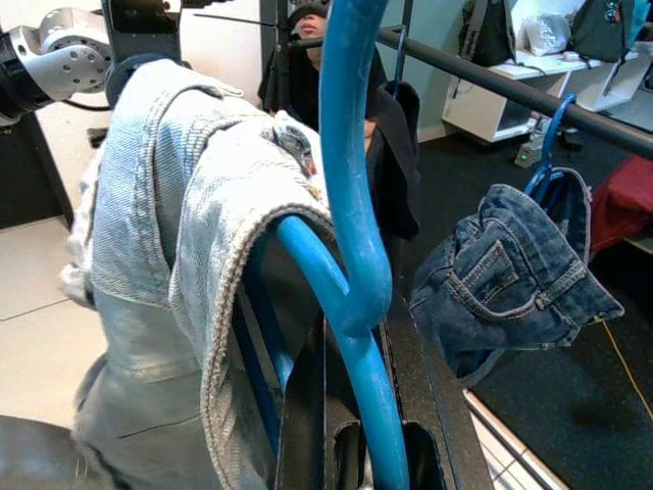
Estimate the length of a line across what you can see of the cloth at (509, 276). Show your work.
Real size ≈ 15.6 cm
Opposite edges: (480, 204), (539, 348)
Size in the image = √((539 − 480)² + (348 − 204)²) = 156 px
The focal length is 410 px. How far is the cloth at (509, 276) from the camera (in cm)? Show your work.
Distance = focal length × real size / size in the image = 410 × 15.6 / 156 = 41.0 cm
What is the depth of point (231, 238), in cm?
9.0
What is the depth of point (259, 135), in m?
0.14
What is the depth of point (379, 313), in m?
0.06
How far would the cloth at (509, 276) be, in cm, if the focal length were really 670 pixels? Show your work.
Distance = focal length × real size / size in the image = 670 × 15.6 / 156 = 67.0 cm
